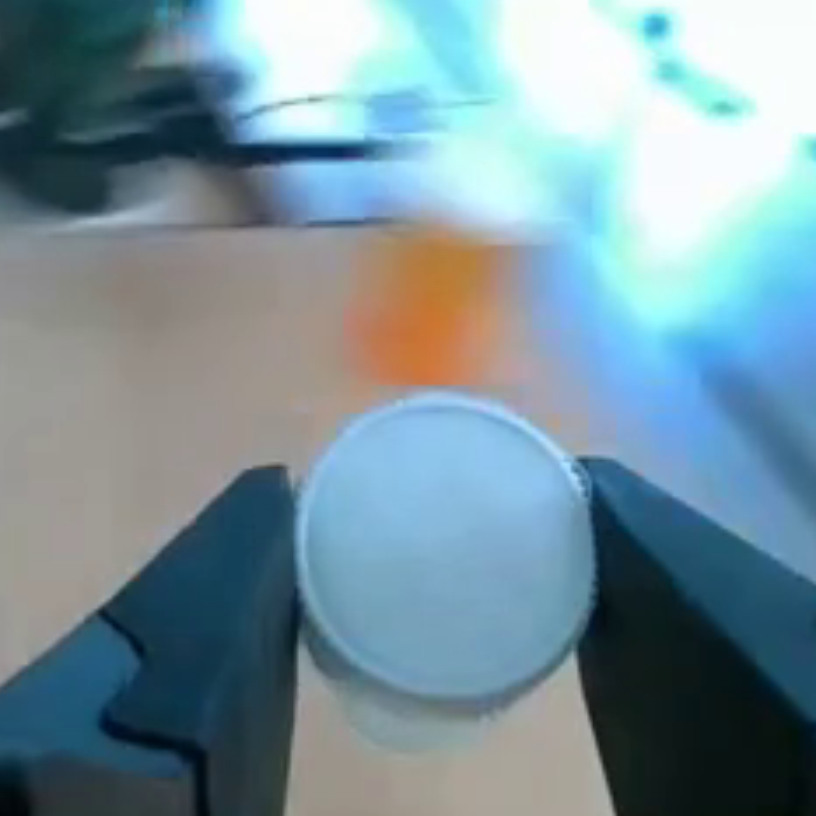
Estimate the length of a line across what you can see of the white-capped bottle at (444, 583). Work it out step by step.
Actual size ~ 2.9 cm
Endpoints: (444, 393), (444, 740)
Size in the image = 740 - 393 = 347 px
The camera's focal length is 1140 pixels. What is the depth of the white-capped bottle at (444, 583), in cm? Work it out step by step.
Depth = focal length * actual size / size in the image = 1140 * 2.9 / 347 = 9.5 cm
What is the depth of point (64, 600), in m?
0.430
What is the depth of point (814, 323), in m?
2.397
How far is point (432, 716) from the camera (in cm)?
9.2
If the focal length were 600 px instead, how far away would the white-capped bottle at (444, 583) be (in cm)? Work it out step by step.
Depth = focal length * actual size / size in the image = 600 * 2.9 / 347 = 5.0 cm
